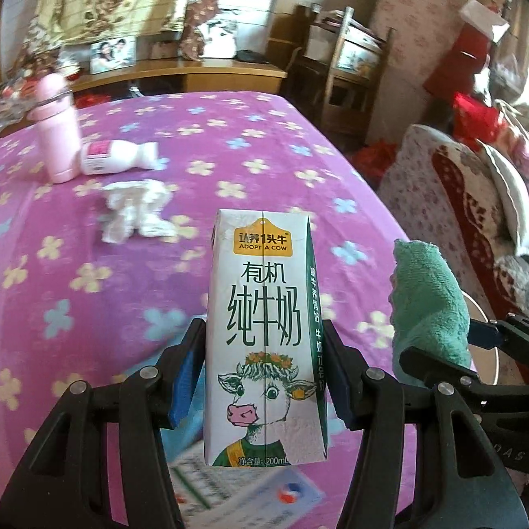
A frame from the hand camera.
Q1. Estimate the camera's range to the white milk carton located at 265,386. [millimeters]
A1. around 86 millimeters

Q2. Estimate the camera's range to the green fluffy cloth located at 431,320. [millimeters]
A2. around 124 millimeters

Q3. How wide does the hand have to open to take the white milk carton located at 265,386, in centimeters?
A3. around 4.6 centimeters

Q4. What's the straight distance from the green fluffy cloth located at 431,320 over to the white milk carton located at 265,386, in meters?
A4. around 0.109 meters

